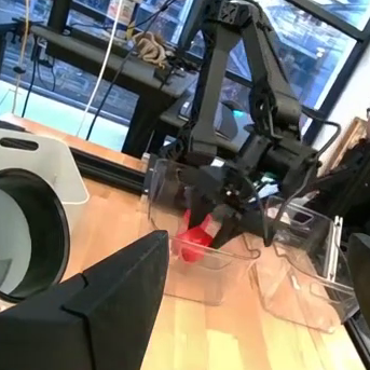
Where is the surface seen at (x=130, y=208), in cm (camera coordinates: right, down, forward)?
(-10.3, 4.6, 68.7)

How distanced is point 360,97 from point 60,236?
11.479 feet

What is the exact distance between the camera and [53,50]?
3.497 ft

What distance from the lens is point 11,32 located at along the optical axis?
1971mm

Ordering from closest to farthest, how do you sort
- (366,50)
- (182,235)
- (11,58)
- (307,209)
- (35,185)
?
1. (35,185)
2. (182,235)
3. (307,209)
4. (11,58)
5. (366,50)

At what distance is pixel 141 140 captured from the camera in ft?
3.782

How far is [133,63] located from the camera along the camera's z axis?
46.19 inches

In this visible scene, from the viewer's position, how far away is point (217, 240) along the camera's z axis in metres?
0.552

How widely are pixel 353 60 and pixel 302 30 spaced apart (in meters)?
0.587

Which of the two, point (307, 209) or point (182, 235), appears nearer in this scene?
point (182, 235)

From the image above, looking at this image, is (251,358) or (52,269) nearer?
(52,269)

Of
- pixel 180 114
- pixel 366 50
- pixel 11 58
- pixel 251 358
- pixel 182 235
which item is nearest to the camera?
pixel 251 358

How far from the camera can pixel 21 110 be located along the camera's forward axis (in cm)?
260.8

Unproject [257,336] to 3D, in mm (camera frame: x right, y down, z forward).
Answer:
(109, 226, 512)

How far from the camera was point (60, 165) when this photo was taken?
0.632 meters

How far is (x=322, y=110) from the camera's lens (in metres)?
3.430

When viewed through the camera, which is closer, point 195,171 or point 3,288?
point 3,288

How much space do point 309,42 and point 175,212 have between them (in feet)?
10.113

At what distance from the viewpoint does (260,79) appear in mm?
543

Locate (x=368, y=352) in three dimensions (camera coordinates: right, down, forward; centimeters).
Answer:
(31.2, 28.6, 55.9)

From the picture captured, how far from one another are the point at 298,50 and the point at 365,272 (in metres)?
3.555

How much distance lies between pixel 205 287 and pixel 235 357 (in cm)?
10.5

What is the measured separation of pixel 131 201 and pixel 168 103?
479mm
